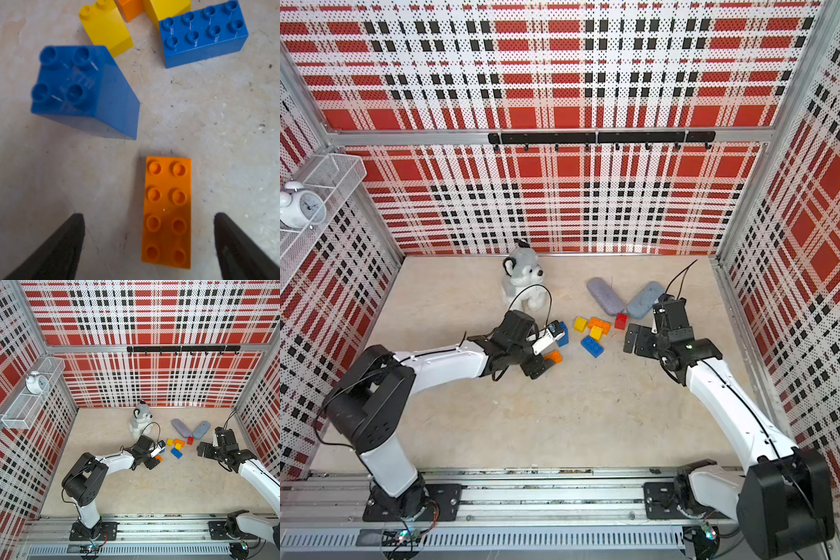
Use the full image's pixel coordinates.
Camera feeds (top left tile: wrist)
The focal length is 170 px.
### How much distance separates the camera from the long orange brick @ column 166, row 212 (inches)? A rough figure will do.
5 inches.

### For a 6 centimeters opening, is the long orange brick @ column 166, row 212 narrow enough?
Yes.

